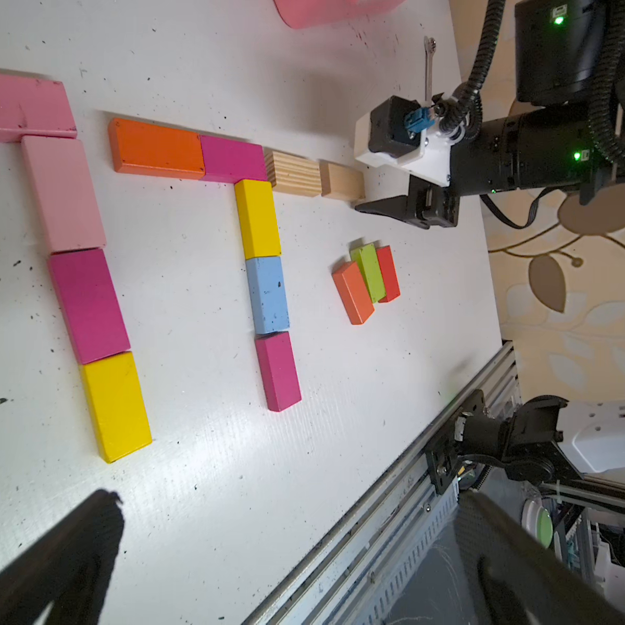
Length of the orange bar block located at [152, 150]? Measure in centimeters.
About 6 centimetres, I think.
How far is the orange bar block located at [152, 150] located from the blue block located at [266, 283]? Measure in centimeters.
Roughly 12 centimetres.
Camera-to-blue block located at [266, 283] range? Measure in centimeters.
Roughly 29 centimetres from the viewpoint.
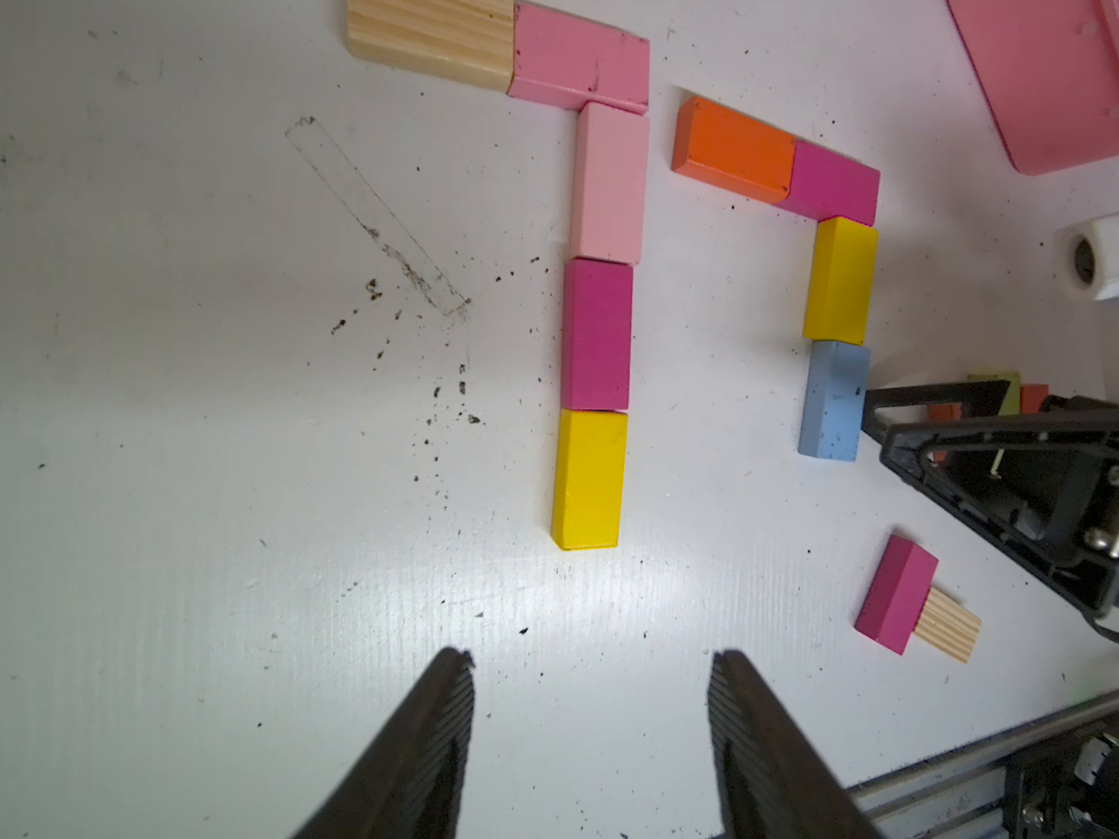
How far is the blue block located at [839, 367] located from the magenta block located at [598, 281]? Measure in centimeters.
Roughly 14 centimetres.
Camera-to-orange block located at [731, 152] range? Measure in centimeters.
Roughly 23 centimetres from the viewpoint.
